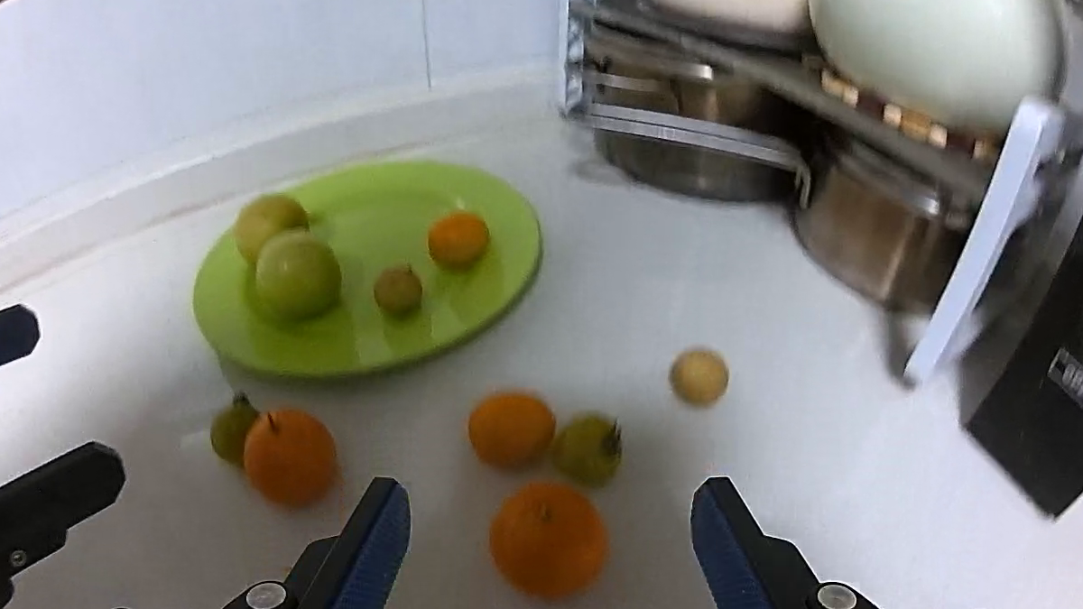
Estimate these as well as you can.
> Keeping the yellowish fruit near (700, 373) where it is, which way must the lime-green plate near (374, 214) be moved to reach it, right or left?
right
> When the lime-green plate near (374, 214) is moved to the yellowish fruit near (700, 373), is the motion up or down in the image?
down
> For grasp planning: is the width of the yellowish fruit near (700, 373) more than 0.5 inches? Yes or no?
yes
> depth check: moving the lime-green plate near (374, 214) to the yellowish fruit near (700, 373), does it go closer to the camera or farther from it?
closer
